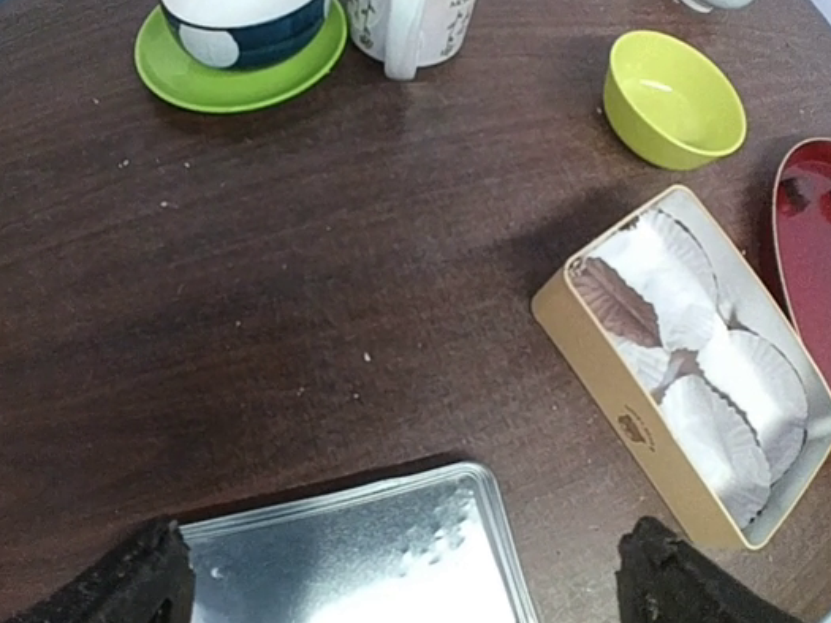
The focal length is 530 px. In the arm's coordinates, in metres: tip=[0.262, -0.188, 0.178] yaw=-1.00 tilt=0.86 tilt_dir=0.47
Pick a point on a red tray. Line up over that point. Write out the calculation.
Red tray: at (827, 261)
Spot straight below the gripper: (366, 524)
Offset right in the image ≈ 0.369 m
Offset up in the image ≈ 0.166 m
Image right, in the arm's axes = (cos(yaw), sin(yaw)) = (cos(-1.00), sin(-1.00)) = (0.540, -0.841)
Image up, in the arm's axes = (-sin(yaw), cos(yaw)) = (0.841, 0.540)
Move = offset right * image right + offset up * image up = 0.369 * (0.540, -0.841) + 0.166 * (0.841, 0.540) = (0.339, -0.221) m
Goal = tip + move = (0.262, -0.188) + (0.339, -0.221) = (0.601, -0.409) m
Distance to move = sqrt(0.339^2 + (-0.221)^2) = 0.405 m
Lined up before moving (within 0.02 m)? 0.405 >= 0.02, so no
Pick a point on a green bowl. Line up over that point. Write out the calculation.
Green bowl: at (676, 111)
Spot straight below the gripper: (366, 524)
Offset right in the image ≈ 0.231 m
Offset up in the image ≈ 0.280 m
Image right, in the arm's axes = (cos(yaw), sin(yaw)) = (cos(-1.00), sin(-1.00)) = (0.540, -0.841)
Image up, in the arm's axes = (-sin(yaw), cos(yaw)) = (0.841, 0.540)
Move = offset right * image right + offset up * image up = 0.231 * (0.540, -0.841) + 0.280 * (0.841, 0.540) = (0.360, -0.043) m
Goal = tip + move = (0.262, -0.188) + (0.360, -0.043) = (0.622, -0.231) m
Distance to move = sqrt(0.360^2 + (-0.043)^2) = 0.363 m
Lined up before moving (within 0.02 m)? 0.363 >= 0.02, so no
